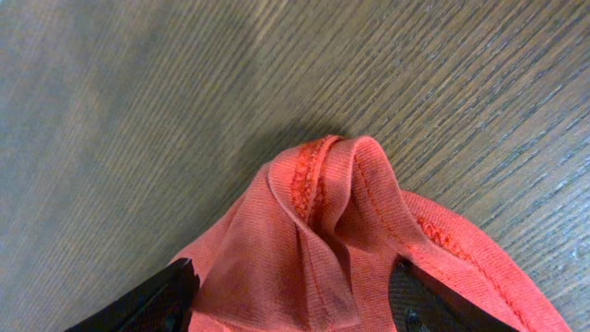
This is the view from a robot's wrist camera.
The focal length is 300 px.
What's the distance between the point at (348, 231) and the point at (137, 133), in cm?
Roughly 10.5 centimetres
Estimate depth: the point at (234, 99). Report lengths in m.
Roughly 0.118 metres
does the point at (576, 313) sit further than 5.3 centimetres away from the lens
Yes
